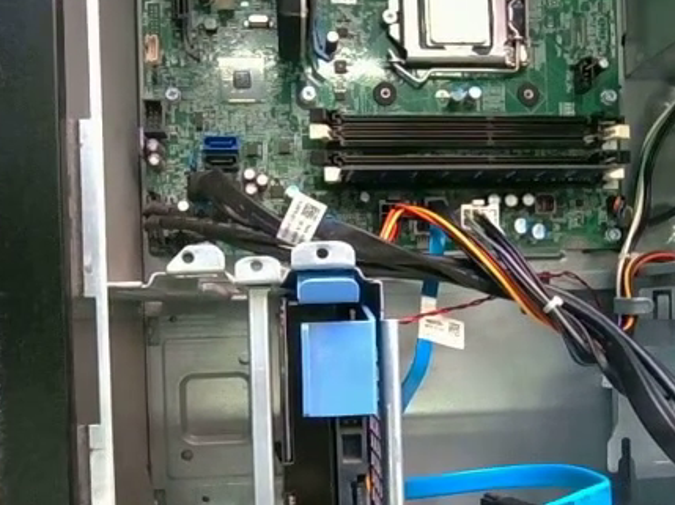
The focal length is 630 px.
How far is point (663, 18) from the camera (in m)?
0.300
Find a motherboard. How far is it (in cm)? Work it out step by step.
Location: (367, 73)
Endpoints: (143, 95), (619, 95)
Size in pixels = 619 − 143 = 476 px
True size ≈ 24.1 cm
Distance from the camera = focal length × true size ÷ size in pixels = 630 × 24.1 ÷ 476 = 31.9 cm
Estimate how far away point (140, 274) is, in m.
0.302
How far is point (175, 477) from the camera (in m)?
0.317
